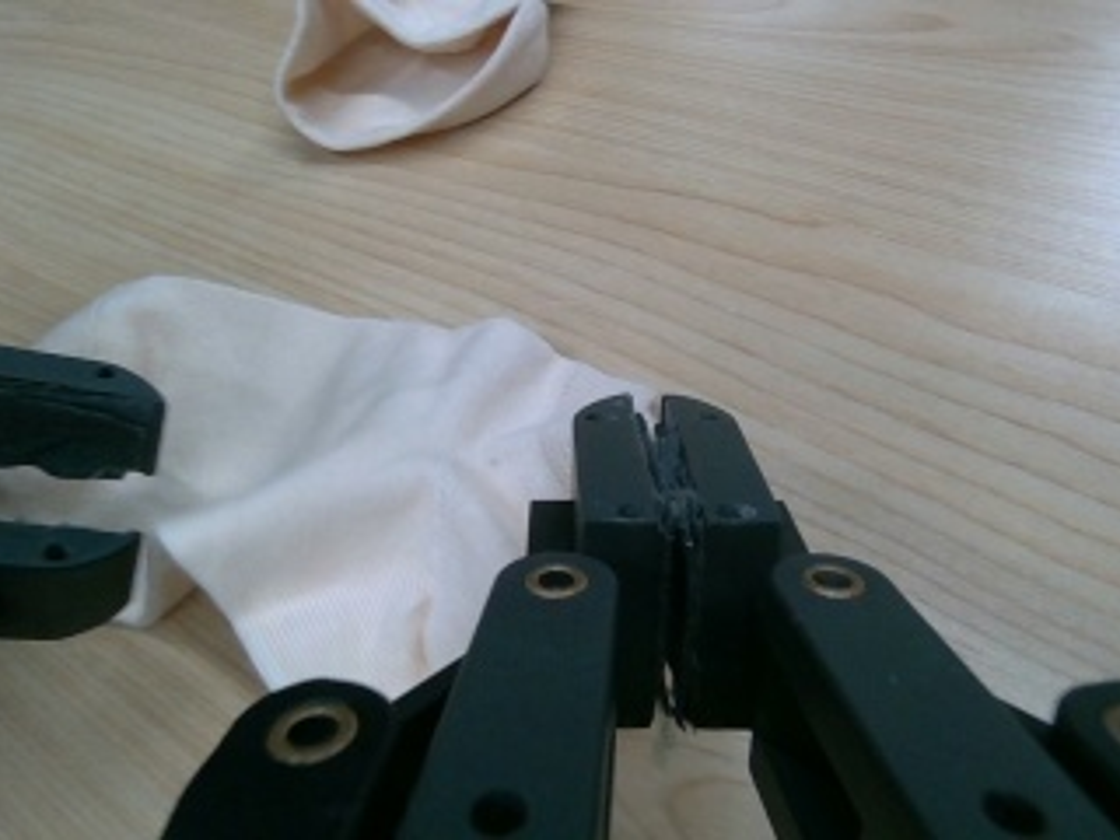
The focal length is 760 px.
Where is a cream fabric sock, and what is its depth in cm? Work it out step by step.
Pixel: (400, 68)
Opposite edges: (278, 75), (540, 75)
Span in the image = 540 - 278 = 262 px
Real span ~ 7.9 cm
Distance from the camera = focal length * real span / span in the image = 760 * 7.9 / 262 = 22.9 cm
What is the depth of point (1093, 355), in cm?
15.3
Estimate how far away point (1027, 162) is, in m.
0.186
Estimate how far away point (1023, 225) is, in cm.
17.5
